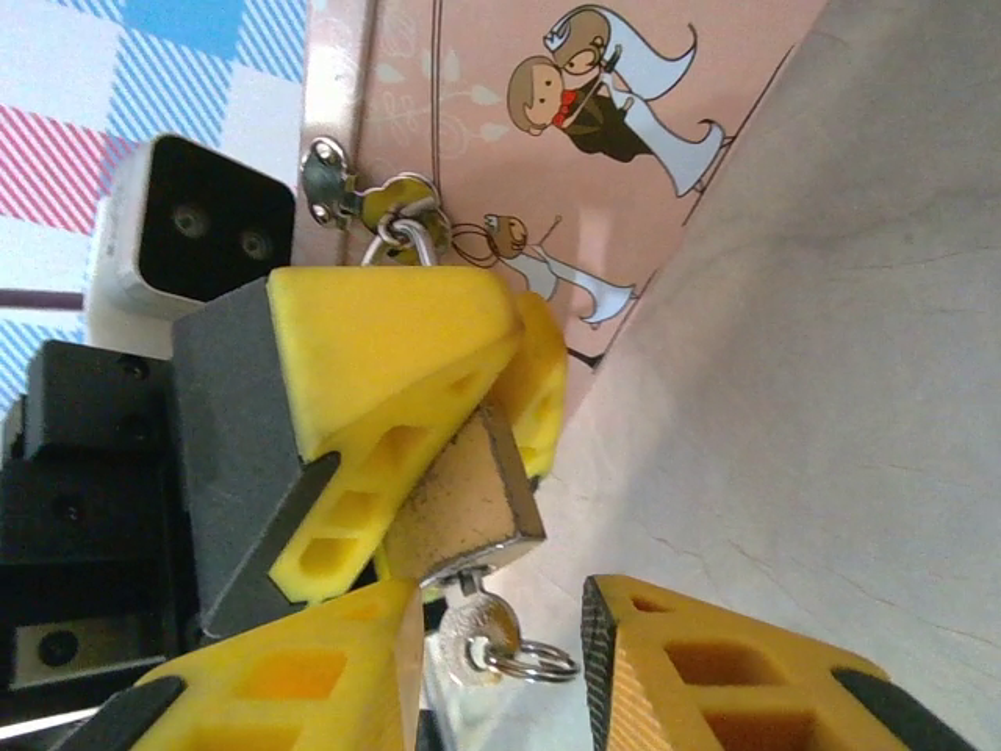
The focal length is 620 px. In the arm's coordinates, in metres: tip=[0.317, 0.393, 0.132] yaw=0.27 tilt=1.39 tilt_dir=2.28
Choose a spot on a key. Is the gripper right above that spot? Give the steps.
Key: at (477, 625)
Going straight down, the gripper lands at: (503, 609)
Offset right in the image ≈ -0.006 m
Offset up in the image ≈ -0.002 m
Image right, in the arm's axes = (cos(yaw), sin(yaw)) = (cos(0.27), sin(0.27)) = (0.964, 0.267)
Image up, in the arm's axes = (-sin(yaw), cos(yaw)) = (-0.267, 0.964)
Move = offset right × image right + offset up × image up = -0.006 × (0.964, 0.267) + (-0.002) × (-0.267, 0.964) = (-0.005, -0.004) m
Goal = tip + move = (0.317, 0.393) + (-0.005, -0.004) = (0.312, 0.389) m
Length of the move = √((-0.005)² + (-0.004)²) = 0.006 m
Lined up (within 0.02 m)? 0.006 < 0.02, so yes
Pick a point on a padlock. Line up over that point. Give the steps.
Padlock: at (462, 501)
Going straight down, the gripper lands at: (503, 609)
Offset right in the image ≈ 0.002 m
Offset up in the image ≈ 0.015 m
Image right, in the arm's axes = (cos(yaw), sin(yaw)) = (cos(0.27), sin(0.27)) = (0.964, 0.267)
Image up, in the arm's axes = (-sin(yaw), cos(yaw)) = (-0.267, 0.964)
Move = offset right × image right + offset up × image up = 0.002 × (0.964, 0.267) + 0.015 × (-0.267, 0.964) = (-0.002, 0.015) m
Goal = tip + move = (0.317, 0.393) + (-0.002, 0.015) = (0.315, 0.408) m
Length of the move = √((-0.002)² + 0.015²) = 0.015 m
Lined up already (within 0.02 m)? 0.015 < 0.02, so yes
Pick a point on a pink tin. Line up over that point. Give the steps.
Pink tin: at (516, 141)
Going straight down, the gripper lands at: (503, 609)
Offset right in the image ≈ 0.030 m
Offset up in the image ≈ 0.073 m
Image right, in the arm's axes = (cos(yaw), sin(yaw)) = (cos(0.27), sin(0.27)) = (0.964, 0.267)
Image up, in the arm's axes = (-sin(yaw), cos(yaw)) = (-0.267, 0.964)
Move = offset right × image right + offset up × image up = 0.030 × (0.964, 0.267) + 0.073 × (-0.267, 0.964) = (0.009, 0.078) m
Goal = tip + move = (0.317, 0.393) + (0.009, 0.078) = (0.326, 0.471) m
Length of the move = √(0.009² + 0.078²) = 0.079 m
Lined up already (within 0.02 m)? 0.079 ≥ 0.02, so no
